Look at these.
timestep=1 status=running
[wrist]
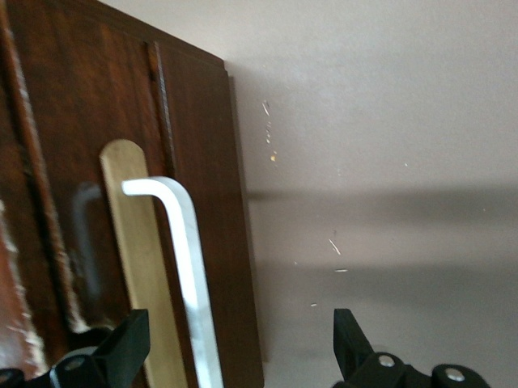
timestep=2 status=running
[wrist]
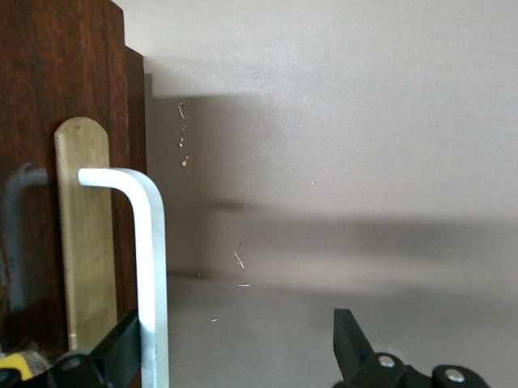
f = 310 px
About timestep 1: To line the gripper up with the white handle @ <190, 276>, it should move 25 millimeters left and 23 millimeters up.
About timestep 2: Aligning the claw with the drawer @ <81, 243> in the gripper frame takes 77 millimeters left and 41 millimeters up.
